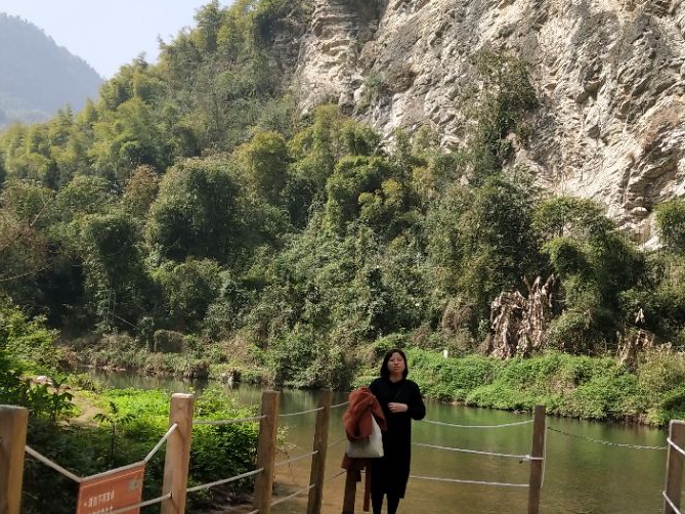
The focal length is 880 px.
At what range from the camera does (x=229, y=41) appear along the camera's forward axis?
5903cm

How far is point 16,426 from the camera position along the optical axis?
232 cm

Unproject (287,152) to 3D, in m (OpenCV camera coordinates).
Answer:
(-2.59, -4.85, 41.00)

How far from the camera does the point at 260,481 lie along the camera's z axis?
4.29 meters

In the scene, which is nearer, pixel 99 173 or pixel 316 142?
pixel 316 142

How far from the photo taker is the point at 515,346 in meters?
24.1

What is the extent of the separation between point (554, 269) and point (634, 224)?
2763 mm

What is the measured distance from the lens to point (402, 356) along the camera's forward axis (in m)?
6.02

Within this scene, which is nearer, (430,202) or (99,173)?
(430,202)

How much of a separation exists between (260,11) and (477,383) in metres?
38.0

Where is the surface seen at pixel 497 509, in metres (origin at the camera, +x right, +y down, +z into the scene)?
(1.69, 2.77, 9.64)

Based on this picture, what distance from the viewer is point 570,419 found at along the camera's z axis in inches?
793

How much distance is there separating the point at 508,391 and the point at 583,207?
19.4 ft

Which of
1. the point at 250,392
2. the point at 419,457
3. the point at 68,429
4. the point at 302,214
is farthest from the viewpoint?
the point at 302,214

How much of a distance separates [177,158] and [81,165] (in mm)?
7318

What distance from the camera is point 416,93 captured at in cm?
3886

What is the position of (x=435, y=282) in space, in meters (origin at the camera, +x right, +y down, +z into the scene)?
(2.98, 0.82, 28.43)

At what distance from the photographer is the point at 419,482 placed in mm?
10955

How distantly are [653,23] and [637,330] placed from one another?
973 centimetres

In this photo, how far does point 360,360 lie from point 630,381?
794cm

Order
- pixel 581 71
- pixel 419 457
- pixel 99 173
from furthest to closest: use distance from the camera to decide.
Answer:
pixel 99 173 > pixel 581 71 > pixel 419 457

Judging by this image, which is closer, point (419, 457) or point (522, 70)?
point (419, 457)

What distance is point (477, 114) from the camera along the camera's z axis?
32.5 meters
